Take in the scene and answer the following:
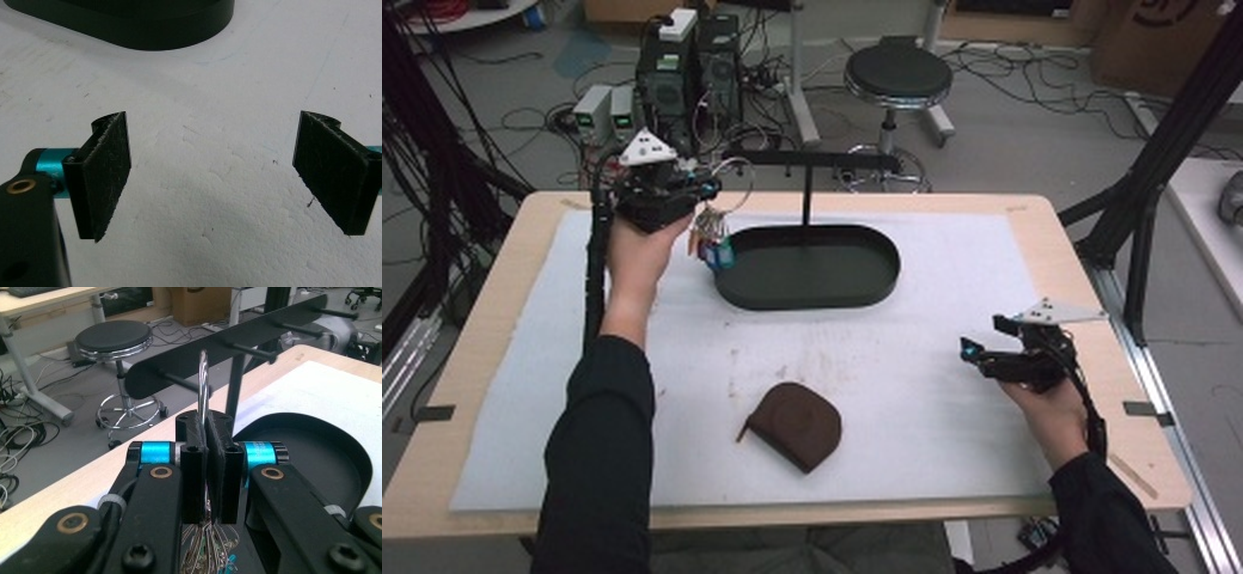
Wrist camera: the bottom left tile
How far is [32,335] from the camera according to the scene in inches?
56.34

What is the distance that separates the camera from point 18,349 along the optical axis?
4.444 ft

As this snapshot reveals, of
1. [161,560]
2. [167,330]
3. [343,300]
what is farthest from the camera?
[343,300]

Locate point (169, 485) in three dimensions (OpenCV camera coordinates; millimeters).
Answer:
(-6, 14, 69)

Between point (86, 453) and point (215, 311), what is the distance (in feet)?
6.270

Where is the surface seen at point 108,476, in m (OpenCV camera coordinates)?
(-0.113, 0.063, 0.347)

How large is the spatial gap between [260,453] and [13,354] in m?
1.653

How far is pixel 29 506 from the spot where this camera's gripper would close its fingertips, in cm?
30.4

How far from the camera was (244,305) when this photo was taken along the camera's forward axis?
6.747 feet

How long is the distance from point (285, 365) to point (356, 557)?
22.85 inches

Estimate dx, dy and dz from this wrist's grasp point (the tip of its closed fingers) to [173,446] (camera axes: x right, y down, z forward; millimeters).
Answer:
(-11, -2, -22)

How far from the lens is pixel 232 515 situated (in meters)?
0.088

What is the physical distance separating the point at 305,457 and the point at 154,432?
0.228 m

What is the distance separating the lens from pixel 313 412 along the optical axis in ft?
1.421

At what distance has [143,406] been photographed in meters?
1.516

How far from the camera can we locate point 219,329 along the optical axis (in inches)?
91.89

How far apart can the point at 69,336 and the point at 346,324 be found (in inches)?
70.86

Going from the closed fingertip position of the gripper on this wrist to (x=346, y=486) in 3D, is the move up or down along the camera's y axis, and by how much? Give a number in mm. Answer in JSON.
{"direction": "down", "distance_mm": 60}

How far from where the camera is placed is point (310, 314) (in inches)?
10.26

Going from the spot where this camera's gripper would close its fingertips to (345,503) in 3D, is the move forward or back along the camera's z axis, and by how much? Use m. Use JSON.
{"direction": "forward", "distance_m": 0.186}

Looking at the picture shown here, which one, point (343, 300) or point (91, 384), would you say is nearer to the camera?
point (91, 384)

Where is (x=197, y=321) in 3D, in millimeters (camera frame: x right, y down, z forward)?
(60, -1044, 2478)

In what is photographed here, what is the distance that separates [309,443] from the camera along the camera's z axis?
37.5 centimetres

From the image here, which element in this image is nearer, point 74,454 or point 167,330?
point 74,454

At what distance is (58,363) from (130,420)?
985 mm

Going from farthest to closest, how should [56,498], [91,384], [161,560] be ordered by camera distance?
1. [91,384]
2. [56,498]
3. [161,560]

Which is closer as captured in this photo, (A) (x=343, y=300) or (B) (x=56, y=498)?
(B) (x=56, y=498)
